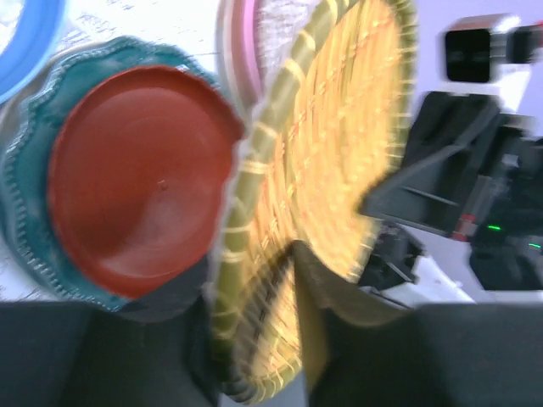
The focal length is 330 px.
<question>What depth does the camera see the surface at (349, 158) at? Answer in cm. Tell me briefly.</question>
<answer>From the lens, the surface at (349, 158) is about 17.1 centimetres away.</answer>
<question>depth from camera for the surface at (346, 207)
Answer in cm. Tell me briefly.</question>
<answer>Seen from the camera, the surface at (346, 207) lies at a depth of 18.9 centimetres.</answer>
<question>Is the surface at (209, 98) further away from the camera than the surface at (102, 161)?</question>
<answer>Yes.</answer>
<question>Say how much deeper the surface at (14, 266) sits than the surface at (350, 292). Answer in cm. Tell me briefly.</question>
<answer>The depth of the surface at (14, 266) exceeds that of the surface at (350, 292) by 12.7 centimetres.</answer>
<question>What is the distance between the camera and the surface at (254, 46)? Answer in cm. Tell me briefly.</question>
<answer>Looking through the camera, the surface at (254, 46) is about 32.0 centimetres away.</answer>
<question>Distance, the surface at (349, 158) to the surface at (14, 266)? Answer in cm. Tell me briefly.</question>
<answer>Straight-line distance, the surface at (349, 158) to the surface at (14, 266): 21.9 centimetres.</answer>
